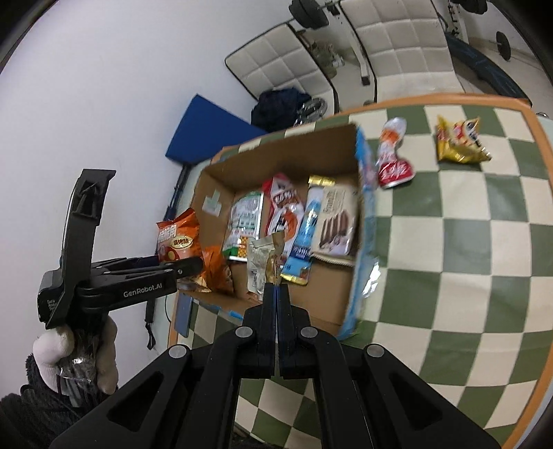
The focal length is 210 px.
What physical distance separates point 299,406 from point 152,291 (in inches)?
11.55

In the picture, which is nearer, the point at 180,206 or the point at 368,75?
the point at 180,206

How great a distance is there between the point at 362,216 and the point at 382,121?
255 millimetres

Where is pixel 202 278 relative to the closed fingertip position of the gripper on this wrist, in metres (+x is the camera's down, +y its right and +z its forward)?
(0.013, -0.082, 0.098)

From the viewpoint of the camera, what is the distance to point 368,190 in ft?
0.724

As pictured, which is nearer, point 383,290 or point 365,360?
point 365,360

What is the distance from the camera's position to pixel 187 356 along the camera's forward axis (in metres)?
0.063

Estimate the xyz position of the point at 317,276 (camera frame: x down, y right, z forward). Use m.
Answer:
(0.061, 0.064, 0.305)

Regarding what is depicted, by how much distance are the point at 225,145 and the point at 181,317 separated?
636mm

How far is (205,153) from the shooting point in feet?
2.376

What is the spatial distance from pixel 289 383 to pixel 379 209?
307 mm

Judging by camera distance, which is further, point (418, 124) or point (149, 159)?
point (149, 159)

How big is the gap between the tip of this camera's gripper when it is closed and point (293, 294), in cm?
20.1

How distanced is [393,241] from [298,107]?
854 mm

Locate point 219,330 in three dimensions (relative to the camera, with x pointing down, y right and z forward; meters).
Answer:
(0.202, -0.115, 0.406)

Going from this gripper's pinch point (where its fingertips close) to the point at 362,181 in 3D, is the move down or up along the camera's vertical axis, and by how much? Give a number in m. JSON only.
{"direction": "up", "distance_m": 0.089}

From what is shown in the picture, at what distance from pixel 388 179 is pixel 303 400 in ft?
1.195

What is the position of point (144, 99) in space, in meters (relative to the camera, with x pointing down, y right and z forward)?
(-0.485, -0.468, 0.547)

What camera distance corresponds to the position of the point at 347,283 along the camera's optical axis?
0.275m

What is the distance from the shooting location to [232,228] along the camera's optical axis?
0.416 metres

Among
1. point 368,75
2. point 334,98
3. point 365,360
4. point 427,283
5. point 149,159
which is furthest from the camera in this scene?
point 368,75

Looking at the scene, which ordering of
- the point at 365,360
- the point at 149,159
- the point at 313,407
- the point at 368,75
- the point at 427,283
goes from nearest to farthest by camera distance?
the point at 365,360, the point at 427,283, the point at 313,407, the point at 149,159, the point at 368,75

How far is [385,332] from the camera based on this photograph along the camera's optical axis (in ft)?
0.756

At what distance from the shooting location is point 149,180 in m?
0.623

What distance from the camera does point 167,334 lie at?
54.3cm

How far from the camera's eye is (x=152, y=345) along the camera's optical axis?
1.926 ft

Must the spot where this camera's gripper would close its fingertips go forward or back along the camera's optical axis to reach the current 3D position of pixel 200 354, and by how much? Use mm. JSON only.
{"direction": "back", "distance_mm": 60}
